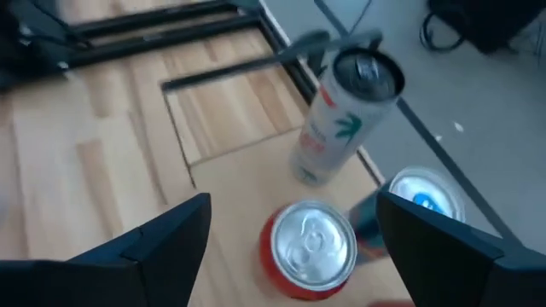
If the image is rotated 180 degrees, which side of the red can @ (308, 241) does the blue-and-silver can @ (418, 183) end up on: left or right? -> left
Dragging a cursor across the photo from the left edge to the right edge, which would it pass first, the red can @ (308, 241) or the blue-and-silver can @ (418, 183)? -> the red can
